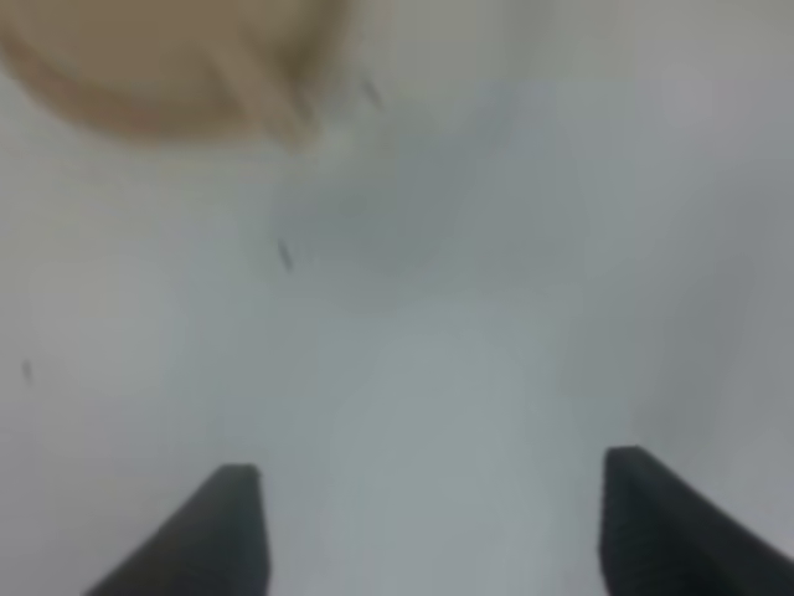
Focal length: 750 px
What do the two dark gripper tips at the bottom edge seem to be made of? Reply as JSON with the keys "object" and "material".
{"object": "gripper tips", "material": "rubber or plastic"}
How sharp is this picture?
Very blurry and out of focus
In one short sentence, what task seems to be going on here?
The gripper is held open over a pale surface near a rounded brown object, but the exact task isn't clear.
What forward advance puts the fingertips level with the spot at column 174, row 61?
Ignoring sideways offset, the spot at column 174, row 61 is ahead of the fingertips along the tool axis by 14.0 centimetres.
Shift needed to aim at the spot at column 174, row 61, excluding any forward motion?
Lining up the fingers on the spot at column 174, row 61 means moving them 6.6 centimetres left and 5.1 centimetres up.
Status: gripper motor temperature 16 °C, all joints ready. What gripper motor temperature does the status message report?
16 °C
